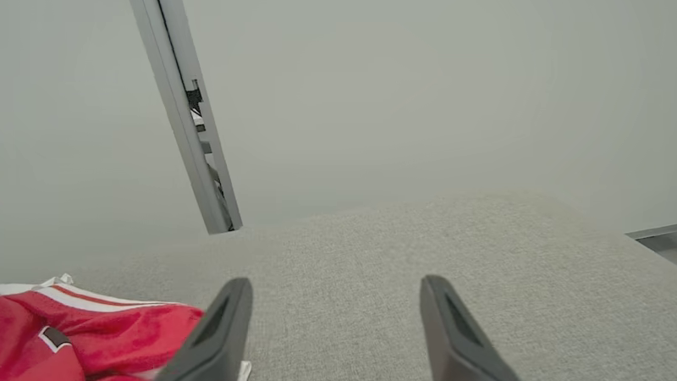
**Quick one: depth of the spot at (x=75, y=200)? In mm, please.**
696 mm

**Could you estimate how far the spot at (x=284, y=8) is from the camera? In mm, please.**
663 mm

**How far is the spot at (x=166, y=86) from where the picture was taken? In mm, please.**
671 mm

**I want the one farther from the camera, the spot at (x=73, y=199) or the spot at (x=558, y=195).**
the spot at (x=558, y=195)

